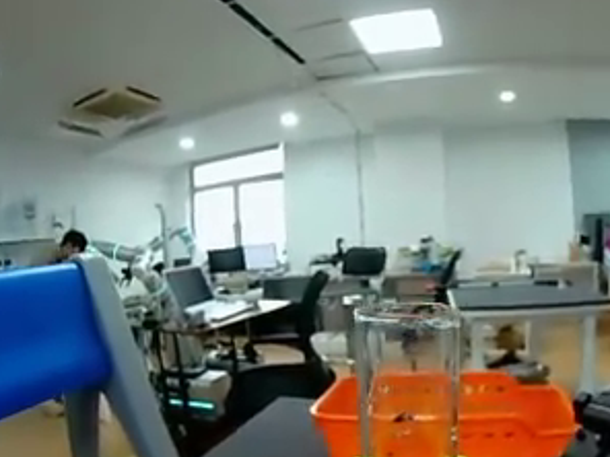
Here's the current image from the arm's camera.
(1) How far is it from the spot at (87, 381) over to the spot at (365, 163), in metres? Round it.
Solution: It comes to 5.27 metres.
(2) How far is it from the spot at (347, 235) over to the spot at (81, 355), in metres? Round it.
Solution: It comes to 5.20 metres.
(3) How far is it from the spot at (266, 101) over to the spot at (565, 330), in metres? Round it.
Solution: It comes to 3.84 metres.
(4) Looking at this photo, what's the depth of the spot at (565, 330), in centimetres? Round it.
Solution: Its depth is about 383 centimetres.
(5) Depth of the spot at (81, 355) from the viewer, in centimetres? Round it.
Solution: The depth is 21 centimetres.
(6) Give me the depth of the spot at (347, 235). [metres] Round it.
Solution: The spot at (347, 235) sits about 5.37 metres away.
